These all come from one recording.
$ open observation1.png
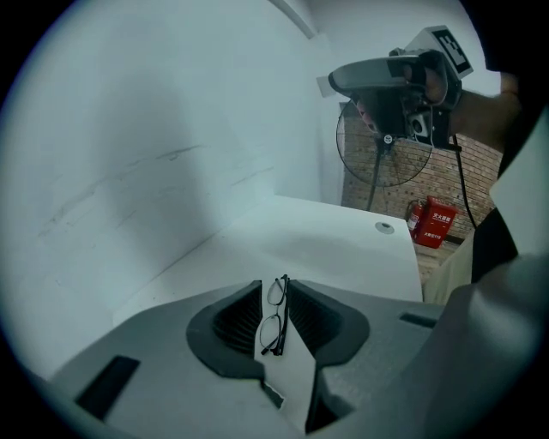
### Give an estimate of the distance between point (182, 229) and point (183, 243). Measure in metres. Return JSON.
{"result_m": 0.047}

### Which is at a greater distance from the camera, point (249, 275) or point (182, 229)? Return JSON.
{"result": "point (182, 229)"}

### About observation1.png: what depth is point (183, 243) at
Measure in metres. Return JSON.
{"result_m": 0.348}

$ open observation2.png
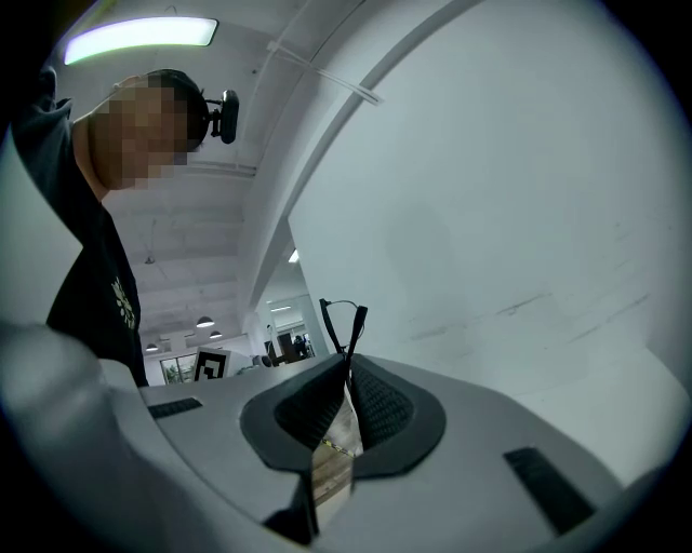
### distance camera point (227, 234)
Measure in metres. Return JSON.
{"result_m": 3.007}

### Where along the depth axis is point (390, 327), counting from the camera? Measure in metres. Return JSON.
{"result_m": 0.651}

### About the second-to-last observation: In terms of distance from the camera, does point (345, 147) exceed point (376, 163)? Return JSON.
{"result": true}

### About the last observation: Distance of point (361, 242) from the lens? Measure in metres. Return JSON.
{"result_m": 0.720}

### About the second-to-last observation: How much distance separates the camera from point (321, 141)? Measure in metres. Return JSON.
{"result_m": 1.069}

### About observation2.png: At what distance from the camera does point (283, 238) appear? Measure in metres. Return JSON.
{"result_m": 1.587}

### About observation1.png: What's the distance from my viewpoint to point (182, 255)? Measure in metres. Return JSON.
{"result_m": 0.349}

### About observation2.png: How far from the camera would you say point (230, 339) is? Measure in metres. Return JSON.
{"result_m": 5.522}

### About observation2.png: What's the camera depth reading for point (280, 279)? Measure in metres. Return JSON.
{"result_m": 4.430}

